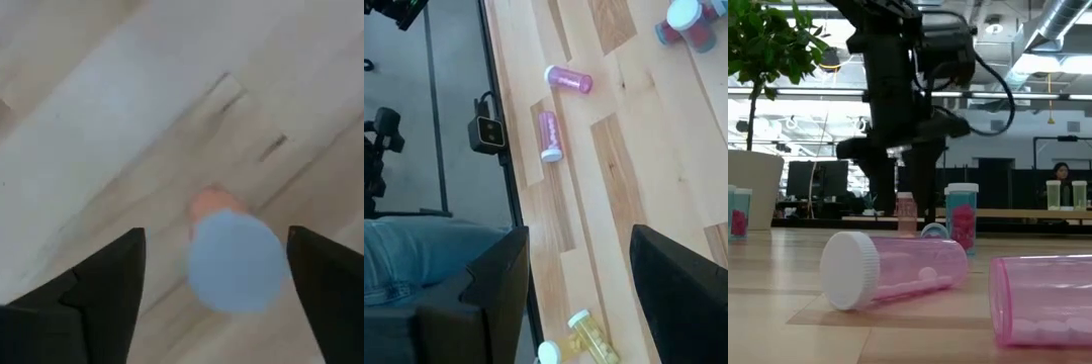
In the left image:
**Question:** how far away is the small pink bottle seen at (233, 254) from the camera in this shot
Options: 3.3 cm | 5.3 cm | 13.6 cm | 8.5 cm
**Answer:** 8.5 cm

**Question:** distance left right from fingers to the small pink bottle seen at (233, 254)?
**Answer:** 0.2 cm to the right

